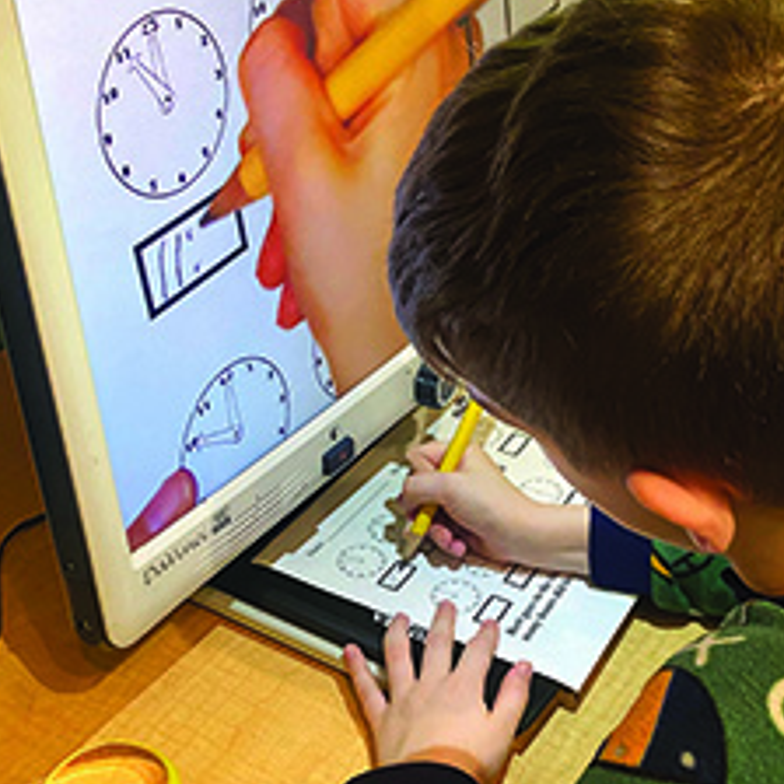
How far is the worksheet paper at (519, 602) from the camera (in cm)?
82.9
